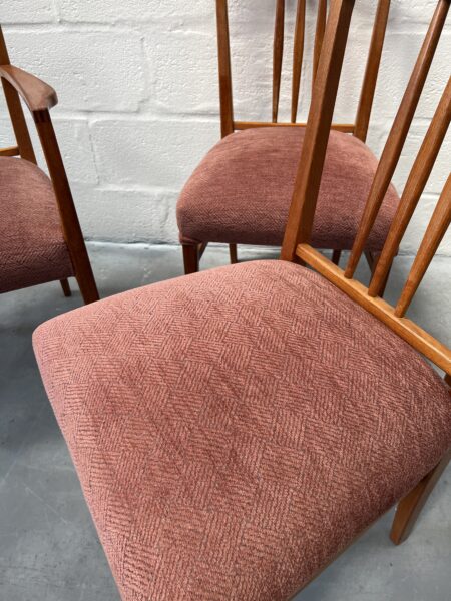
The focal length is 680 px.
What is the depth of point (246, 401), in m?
1.023
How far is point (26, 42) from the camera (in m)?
1.878
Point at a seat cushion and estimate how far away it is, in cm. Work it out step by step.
Position in the image: (266, 191)
Endpoints: (181, 193), (394, 189)
Apparent size = √((394 − 181)² + (193 − 189)²) = 213 px
Actual size ≈ 46.0 cm
Distance from the camera = focal length × actual size / apparent size = 680 × 46.0 / 213 = 146.9 cm
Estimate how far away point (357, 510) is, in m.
0.981
